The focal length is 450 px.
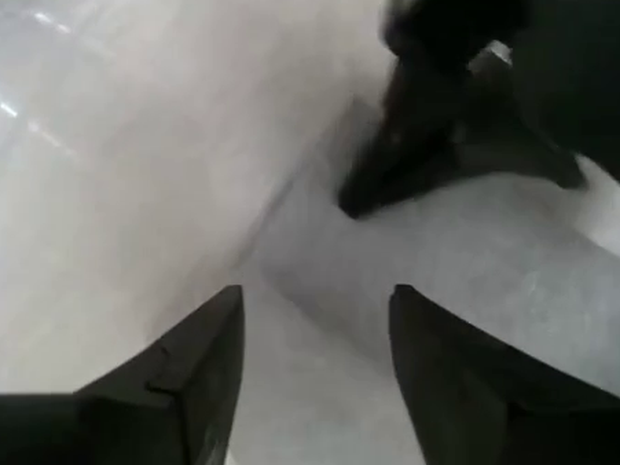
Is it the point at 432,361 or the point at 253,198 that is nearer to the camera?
the point at 432,361

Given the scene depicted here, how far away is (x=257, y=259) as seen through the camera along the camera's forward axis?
0.600 ft

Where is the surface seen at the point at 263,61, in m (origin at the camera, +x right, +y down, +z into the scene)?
(-0.020, -0.073, 0.188)

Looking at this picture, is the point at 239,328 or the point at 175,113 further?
the point at 175,113

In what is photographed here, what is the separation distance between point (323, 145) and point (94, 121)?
0.317 feet

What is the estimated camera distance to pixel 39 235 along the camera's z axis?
174 millimetres

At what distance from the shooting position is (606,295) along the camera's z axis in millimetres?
196

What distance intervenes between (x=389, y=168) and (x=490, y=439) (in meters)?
0.12

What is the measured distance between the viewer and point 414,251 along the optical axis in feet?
0.62

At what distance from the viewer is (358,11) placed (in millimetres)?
193

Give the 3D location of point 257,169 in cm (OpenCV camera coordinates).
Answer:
(-2.2, -2.6, 18.5)

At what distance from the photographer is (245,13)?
0.19 metres

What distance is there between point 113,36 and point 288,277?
12.6 cm

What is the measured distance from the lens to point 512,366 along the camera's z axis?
0.07 meters

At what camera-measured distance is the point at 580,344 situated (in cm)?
19.4

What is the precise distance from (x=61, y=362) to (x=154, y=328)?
4.0cm

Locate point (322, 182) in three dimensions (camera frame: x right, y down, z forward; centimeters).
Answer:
(0.5, -2.1, 18.7)

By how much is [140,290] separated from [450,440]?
13.7 centimetres

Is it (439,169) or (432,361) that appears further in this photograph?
(439,169)

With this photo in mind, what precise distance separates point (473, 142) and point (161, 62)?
0.420ft

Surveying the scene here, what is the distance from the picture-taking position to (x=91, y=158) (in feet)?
0.58
